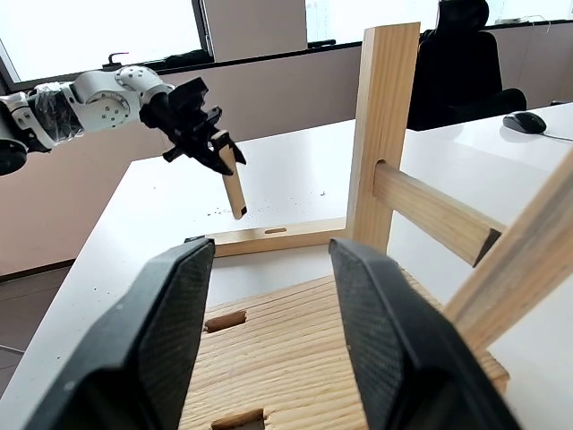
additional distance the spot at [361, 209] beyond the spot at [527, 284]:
12.3 cm
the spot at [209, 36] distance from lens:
122.7 cm
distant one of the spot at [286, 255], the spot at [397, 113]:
the spot at [286, 255]
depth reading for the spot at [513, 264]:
11.4 cm
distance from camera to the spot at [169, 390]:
6.7 cm
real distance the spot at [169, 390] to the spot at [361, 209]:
20.4 cm
